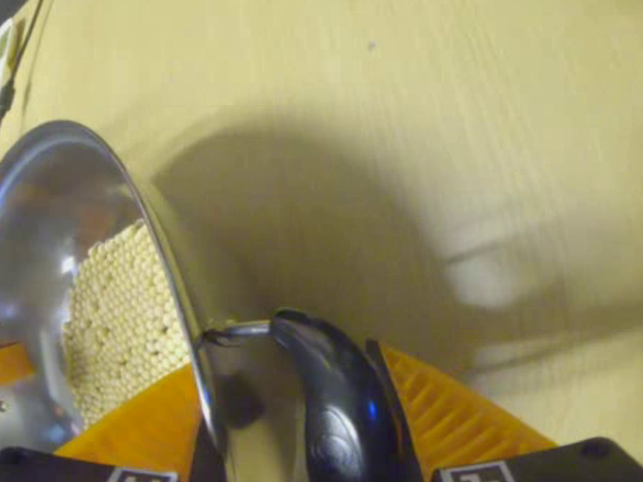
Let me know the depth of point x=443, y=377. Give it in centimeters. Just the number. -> 12.7
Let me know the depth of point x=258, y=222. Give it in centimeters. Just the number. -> 25.5
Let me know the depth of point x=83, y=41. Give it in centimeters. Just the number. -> 37.6
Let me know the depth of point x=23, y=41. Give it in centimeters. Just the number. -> 47.1
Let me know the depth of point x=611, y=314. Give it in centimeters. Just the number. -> 16.4
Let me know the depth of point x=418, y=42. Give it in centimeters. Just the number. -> 20.6
